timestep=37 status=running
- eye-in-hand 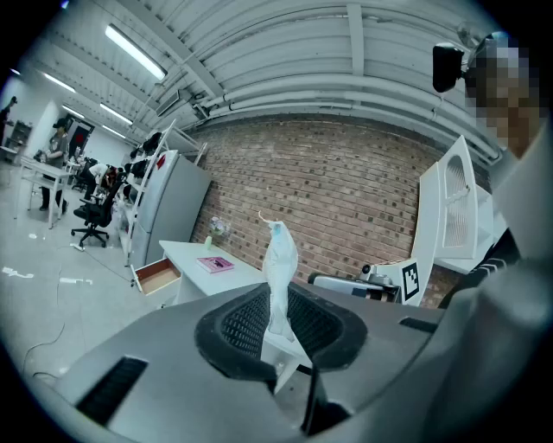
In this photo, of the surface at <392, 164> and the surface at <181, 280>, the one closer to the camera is the surface at <181, 280>.
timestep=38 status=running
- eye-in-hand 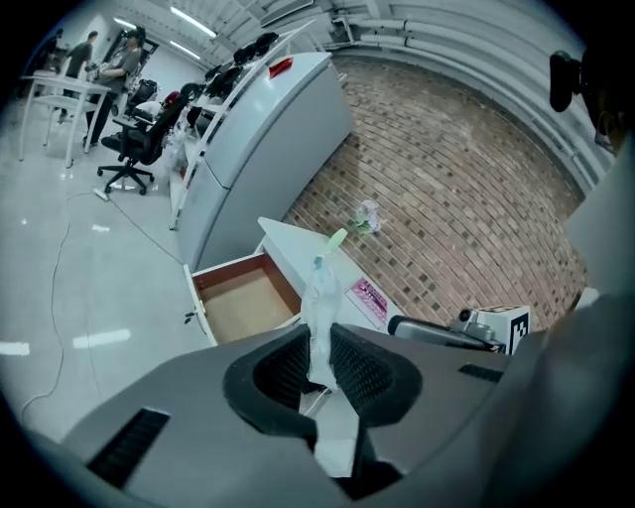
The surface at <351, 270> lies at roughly 81.1 centimeters from the camera.
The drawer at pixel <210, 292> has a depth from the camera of 50.0 centimeters.
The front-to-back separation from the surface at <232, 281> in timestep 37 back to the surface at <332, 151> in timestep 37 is 37.3 centimeters.
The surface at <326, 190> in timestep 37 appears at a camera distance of 110.7 centimeters.
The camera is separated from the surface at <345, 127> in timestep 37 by 114.9 centimeters.
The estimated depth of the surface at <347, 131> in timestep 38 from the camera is 88.4 centimeters.
